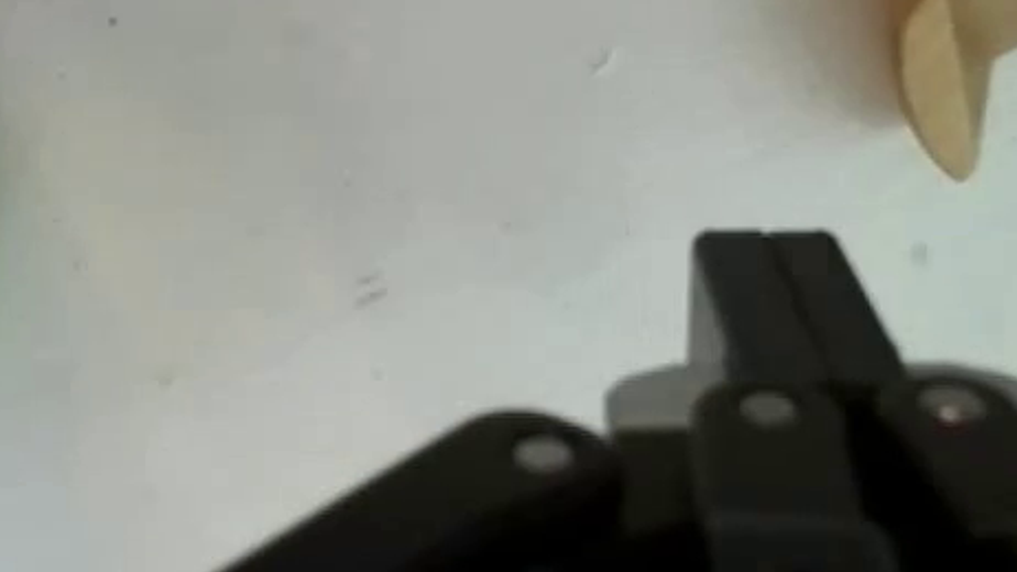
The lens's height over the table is 9.6 inches.
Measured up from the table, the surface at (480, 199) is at 0.0 inches.
